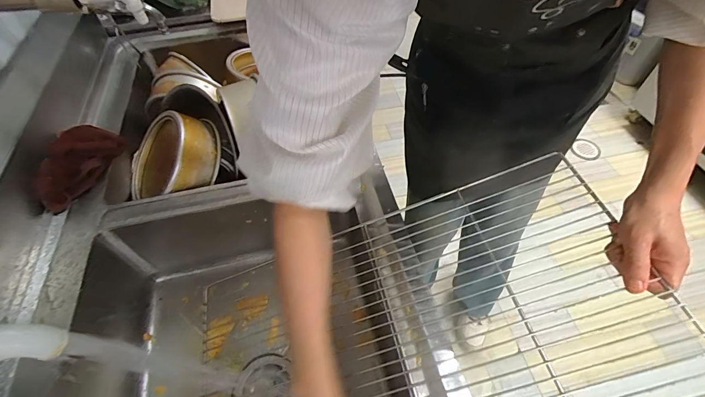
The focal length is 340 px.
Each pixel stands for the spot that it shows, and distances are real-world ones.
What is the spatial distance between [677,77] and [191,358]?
32.14 inches

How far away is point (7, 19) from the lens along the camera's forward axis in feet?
1.910

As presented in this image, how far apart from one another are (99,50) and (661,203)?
1.130 m

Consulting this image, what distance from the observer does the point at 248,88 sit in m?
0.647

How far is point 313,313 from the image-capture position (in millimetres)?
369

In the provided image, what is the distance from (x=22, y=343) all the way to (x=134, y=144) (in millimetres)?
545

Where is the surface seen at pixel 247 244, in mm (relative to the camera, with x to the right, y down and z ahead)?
(-209, 91, 668)

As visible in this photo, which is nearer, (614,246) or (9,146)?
(614,246)

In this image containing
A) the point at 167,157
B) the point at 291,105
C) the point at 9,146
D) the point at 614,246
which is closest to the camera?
the point at 291,105

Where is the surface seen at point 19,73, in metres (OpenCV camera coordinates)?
(-0.571, -0.215, 0.578)

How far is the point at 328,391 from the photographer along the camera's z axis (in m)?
0.360

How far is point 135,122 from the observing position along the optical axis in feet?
2.318

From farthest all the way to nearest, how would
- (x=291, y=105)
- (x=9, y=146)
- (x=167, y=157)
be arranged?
(x=167, y=157), (x=9, y=146), (x=291, y=105)

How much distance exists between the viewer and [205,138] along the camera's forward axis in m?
0.609

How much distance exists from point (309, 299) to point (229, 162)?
0.384 meters

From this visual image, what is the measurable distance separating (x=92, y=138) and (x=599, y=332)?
2.605 ft

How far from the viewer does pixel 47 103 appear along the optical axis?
22.92 inches

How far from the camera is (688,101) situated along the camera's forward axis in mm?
373

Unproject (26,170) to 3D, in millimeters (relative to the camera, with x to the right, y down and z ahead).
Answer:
(-498, -43, 514)

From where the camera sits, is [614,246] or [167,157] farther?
[167,157]

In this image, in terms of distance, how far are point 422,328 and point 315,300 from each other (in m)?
0.150

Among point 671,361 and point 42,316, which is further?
point 42,316

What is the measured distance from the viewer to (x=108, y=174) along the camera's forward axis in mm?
591
